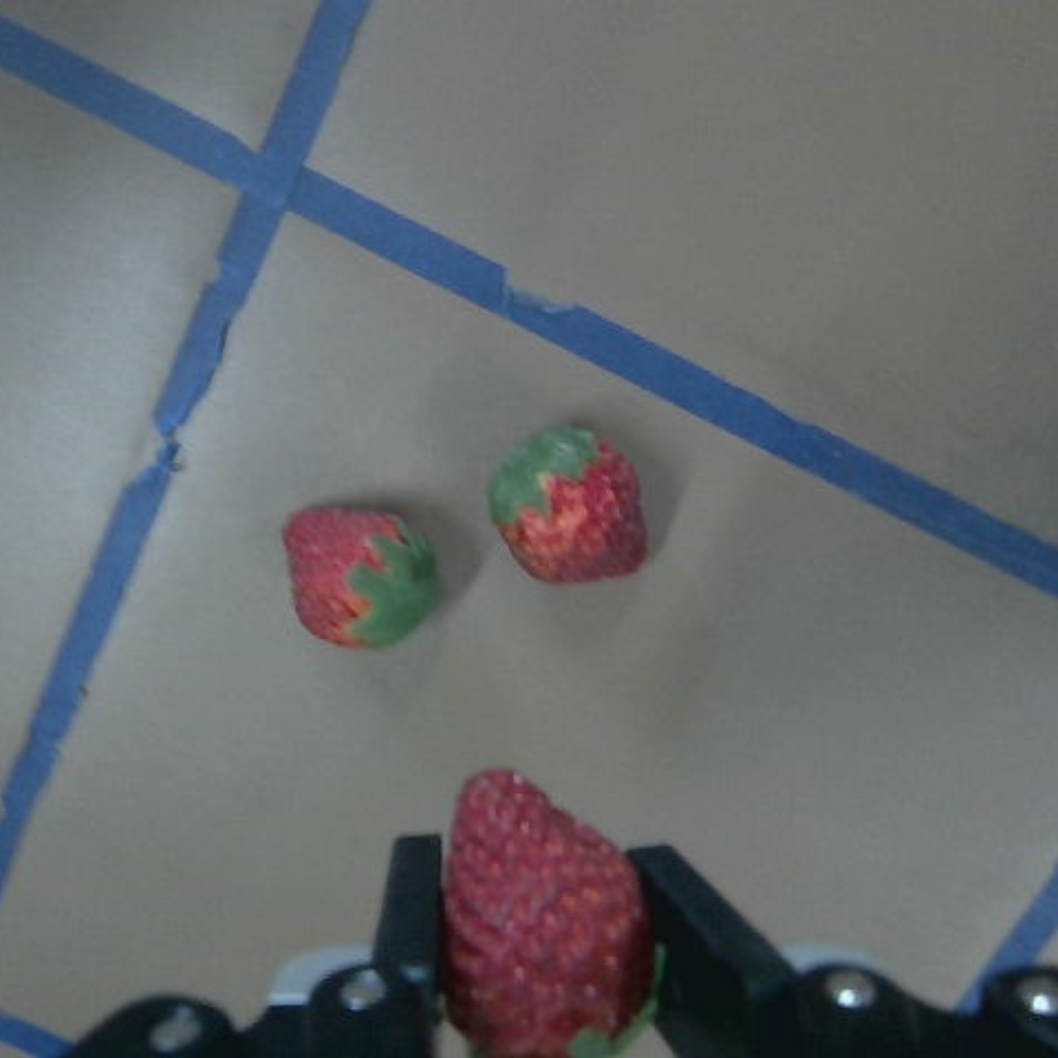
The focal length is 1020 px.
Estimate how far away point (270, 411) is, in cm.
23.4
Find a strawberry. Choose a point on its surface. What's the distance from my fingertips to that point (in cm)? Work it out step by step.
Where the fingertips would meet: at (541, 901), depth ≈ 16.0 cm
Strawberry: at (545, 957), depth ≈ 12.3 cm
Forward = object depth − fingertip depth = 12.3 − 16.0 = -3.7 cm
Right of the fingertips ≈ -0.2 cm
Down from the fingertips ≈ -0.7 cm
Distance = √(forward² + right² + down²) = √((-3.7)² + (-0.2)² + (-0.7)²) = 3.8 cm
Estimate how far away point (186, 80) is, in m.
0.217
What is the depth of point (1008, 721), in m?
0.241
